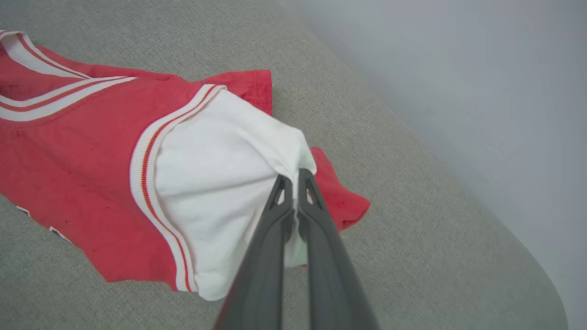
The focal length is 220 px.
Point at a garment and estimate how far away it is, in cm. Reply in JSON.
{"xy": [90, 116], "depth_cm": 15.0}
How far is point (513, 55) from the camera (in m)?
0.286
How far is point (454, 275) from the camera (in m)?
0.234
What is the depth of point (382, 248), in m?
0.220
